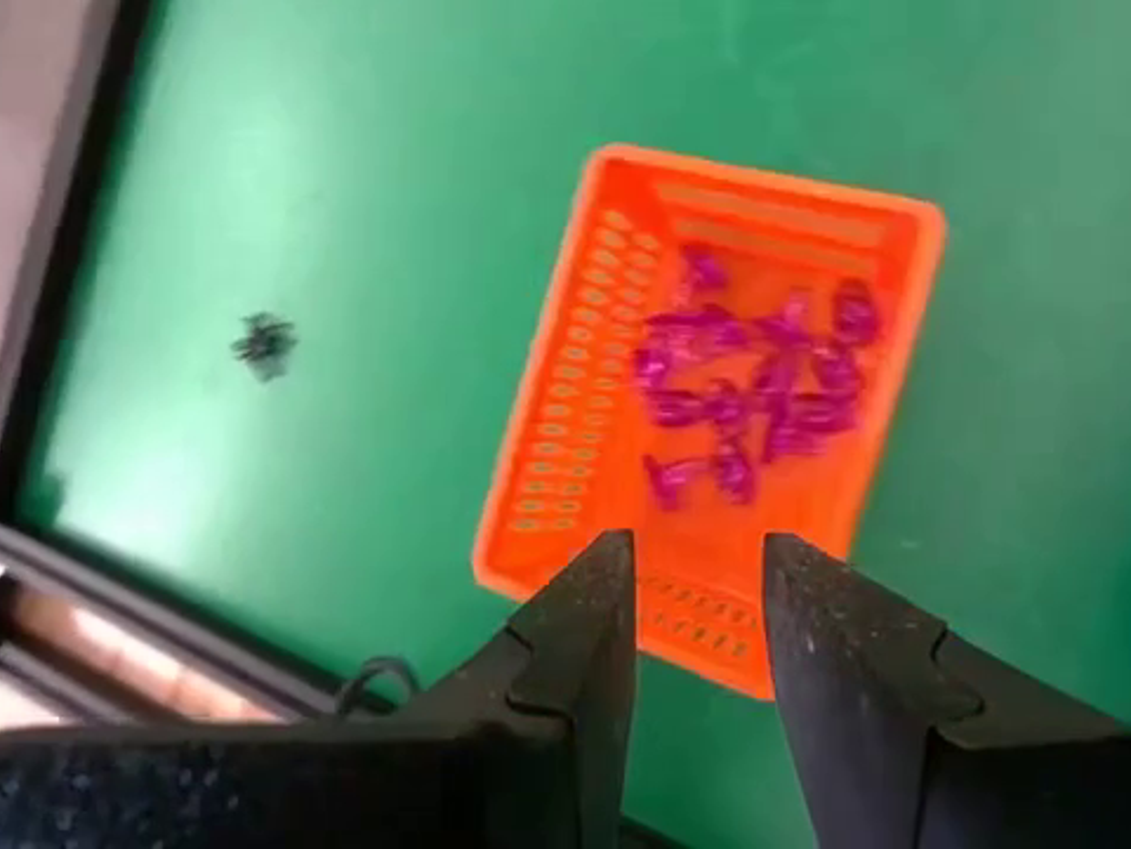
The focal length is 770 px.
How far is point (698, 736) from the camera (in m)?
0.289
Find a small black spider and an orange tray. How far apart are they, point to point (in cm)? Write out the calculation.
Small black spider: at (265, 345), depth: about 36.5 cm
Orange tray: at (799, 234), depth: about 25.7 cm
Difference in the image plane: about 23.4 cm
Depth difference = 36.5 - 25.7 = 10.8 cm
Total distance = sqrt(difference in the image plane^2 + depth difference^2) = sqrt(23.4^2 + 10.8^2) = 25.8 cm
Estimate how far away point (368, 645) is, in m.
0.337
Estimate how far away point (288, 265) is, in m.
0.363
